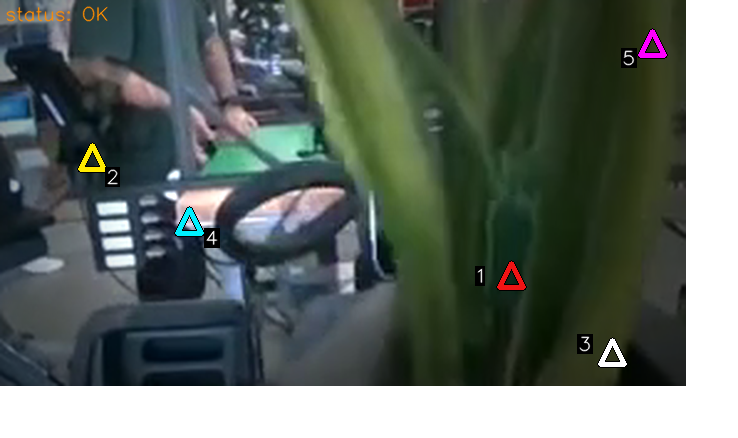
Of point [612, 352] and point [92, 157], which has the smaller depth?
Point [612, 352]
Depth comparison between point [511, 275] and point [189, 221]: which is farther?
Point [189, 221]
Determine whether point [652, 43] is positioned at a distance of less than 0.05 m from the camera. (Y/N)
N
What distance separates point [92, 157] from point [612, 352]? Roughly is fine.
2.1 m
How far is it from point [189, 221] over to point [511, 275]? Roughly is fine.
1.9 m
